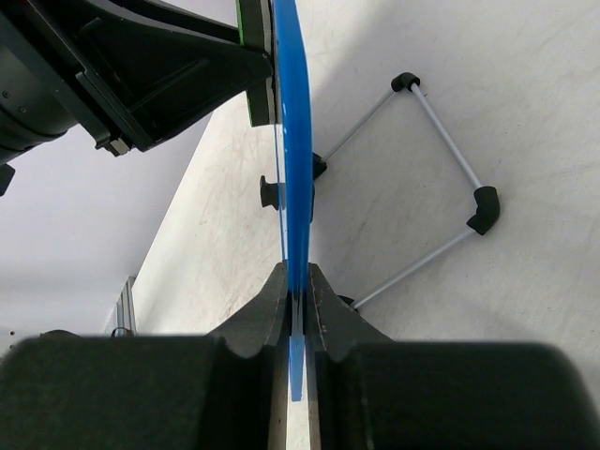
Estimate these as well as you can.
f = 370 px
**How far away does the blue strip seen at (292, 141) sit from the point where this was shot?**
7.9 centimeters

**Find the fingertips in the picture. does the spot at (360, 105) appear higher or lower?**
higher

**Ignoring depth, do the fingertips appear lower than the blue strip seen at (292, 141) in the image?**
yes

